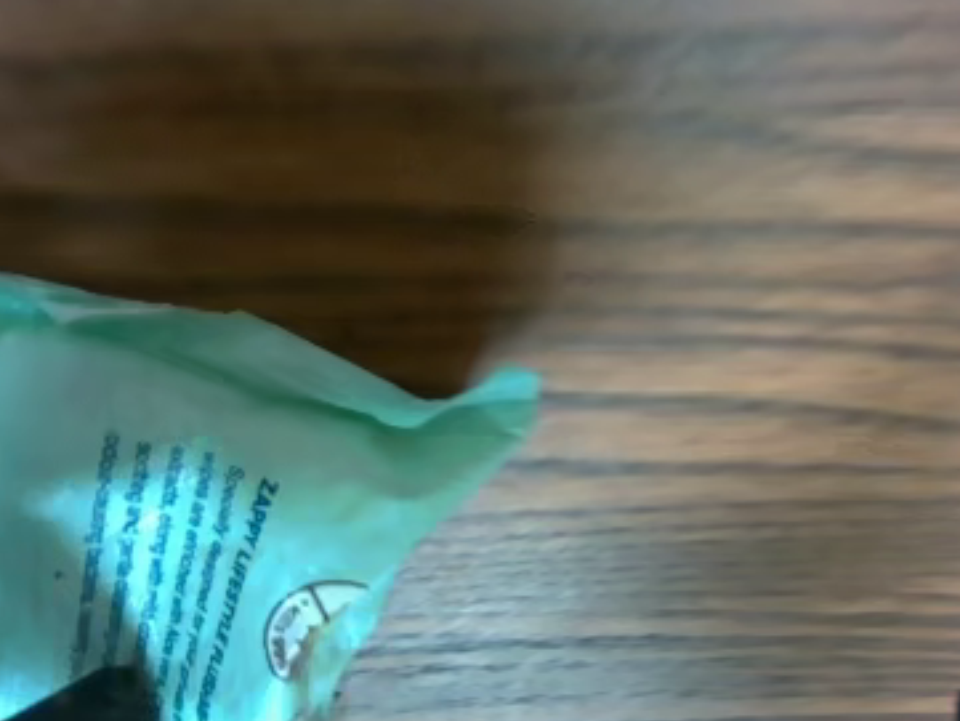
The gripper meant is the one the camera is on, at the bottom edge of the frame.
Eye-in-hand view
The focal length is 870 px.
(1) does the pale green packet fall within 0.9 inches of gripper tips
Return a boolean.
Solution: false
